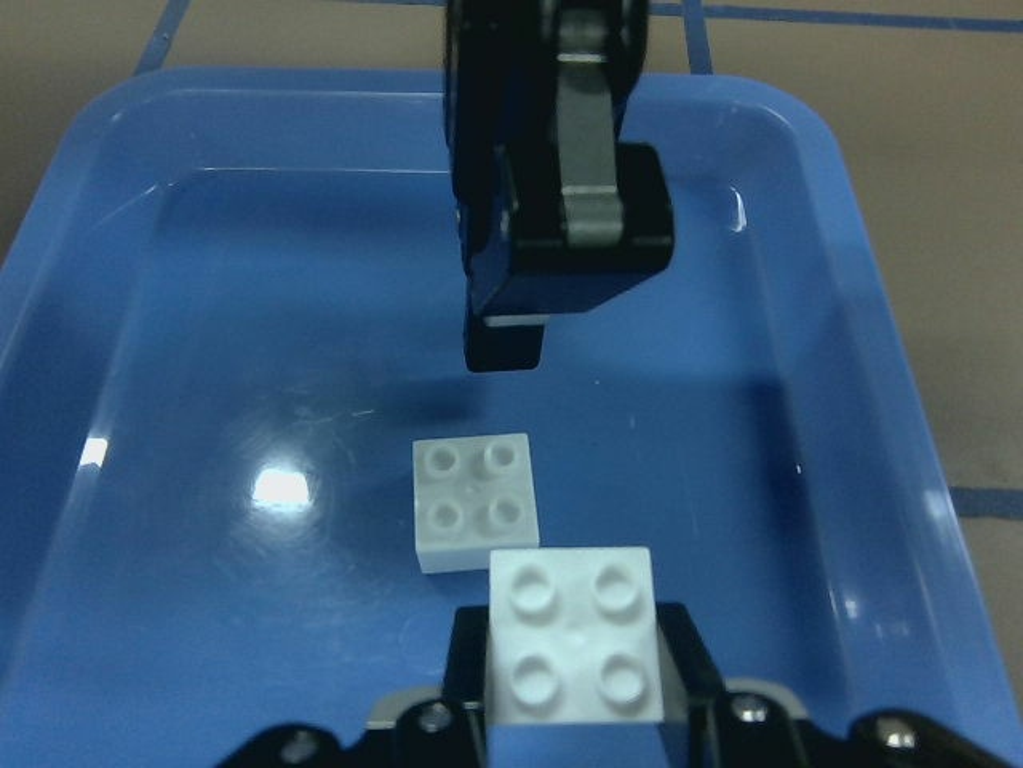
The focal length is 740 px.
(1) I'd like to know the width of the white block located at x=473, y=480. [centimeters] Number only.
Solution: 3.1
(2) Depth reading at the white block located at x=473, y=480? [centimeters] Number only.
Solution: 19.6
